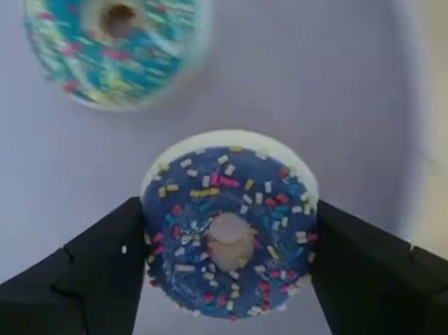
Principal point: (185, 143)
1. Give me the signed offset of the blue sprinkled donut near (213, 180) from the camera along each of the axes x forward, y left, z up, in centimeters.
(8.6, -0.6, -0.7)
